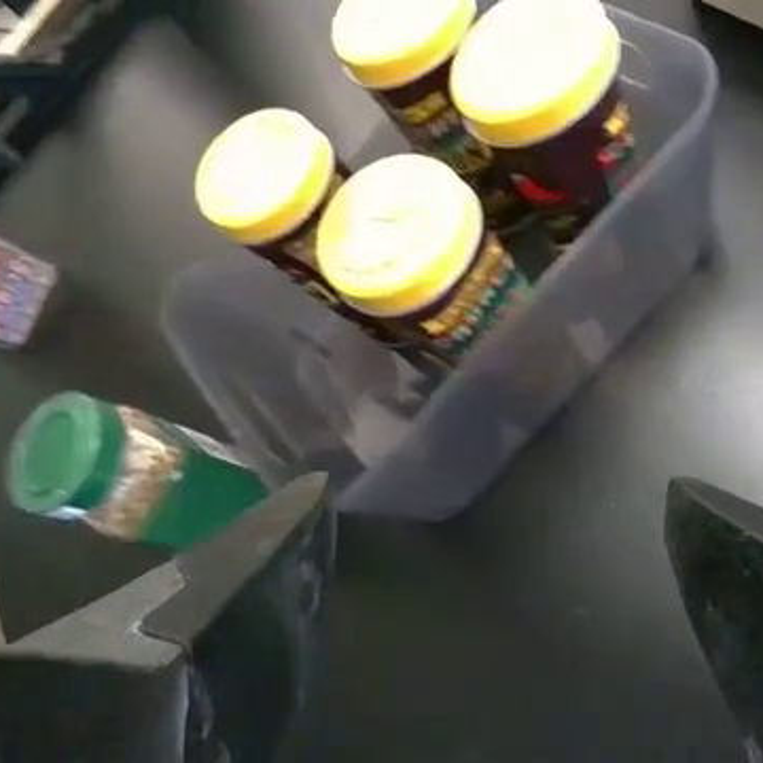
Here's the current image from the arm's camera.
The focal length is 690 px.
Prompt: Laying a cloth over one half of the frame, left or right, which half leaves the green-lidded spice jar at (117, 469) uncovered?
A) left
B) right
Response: B)

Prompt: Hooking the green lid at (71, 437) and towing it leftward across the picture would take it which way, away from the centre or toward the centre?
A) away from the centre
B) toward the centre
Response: A)

